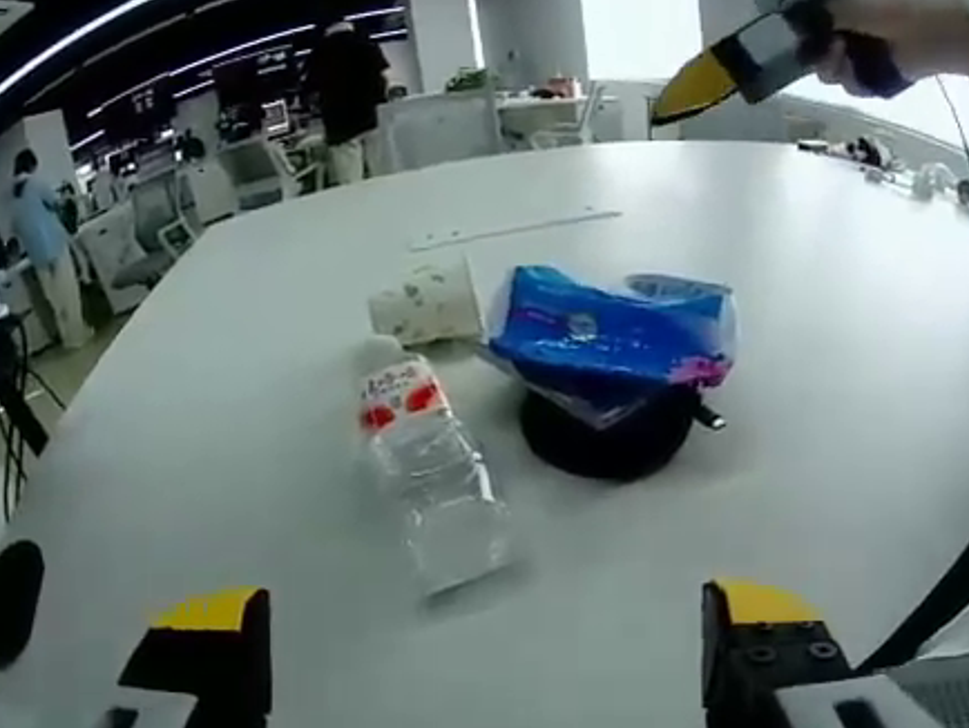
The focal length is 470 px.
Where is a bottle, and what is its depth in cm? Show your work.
Position in the image: (429, 465)
Endpoints: (377, 477), (470, 439)
Span in the image = sqrt((470 - 377)^2 + (477 - 439)^2) = 100 px
Real span ≈ 4.7 cm
Distance from the camera = focal length * real span / span in the image = 470 * 4.7 / 100 = 22.1 cm
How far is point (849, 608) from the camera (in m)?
0.155
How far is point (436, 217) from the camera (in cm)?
67.1
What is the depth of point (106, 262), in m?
2.472
